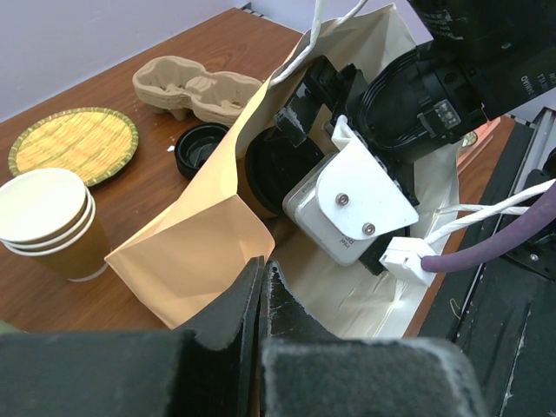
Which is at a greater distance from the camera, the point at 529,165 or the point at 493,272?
the point at 529,165
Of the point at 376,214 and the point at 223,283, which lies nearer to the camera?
the point at 376,214
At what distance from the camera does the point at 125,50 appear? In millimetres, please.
679 millimeters
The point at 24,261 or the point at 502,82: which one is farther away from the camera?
the point at 24,261
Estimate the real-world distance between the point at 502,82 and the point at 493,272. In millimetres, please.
346 millimeters
